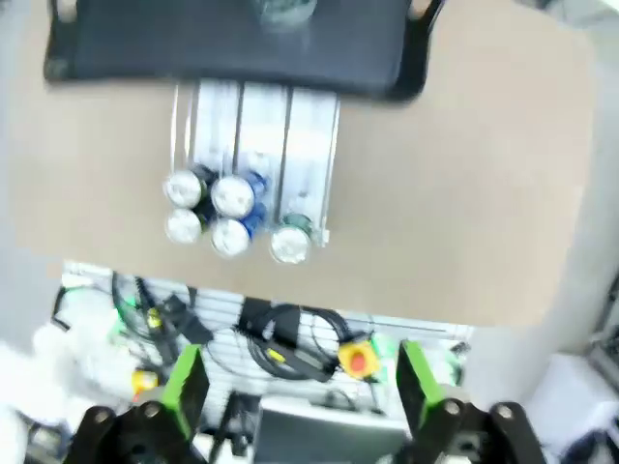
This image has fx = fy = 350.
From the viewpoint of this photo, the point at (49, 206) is 23 inches away.
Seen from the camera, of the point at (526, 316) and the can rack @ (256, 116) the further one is the point at (526, 316).
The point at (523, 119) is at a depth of 19 inches.
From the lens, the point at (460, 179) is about 21 inches away.
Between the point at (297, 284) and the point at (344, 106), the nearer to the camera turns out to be the point at (344, 106).
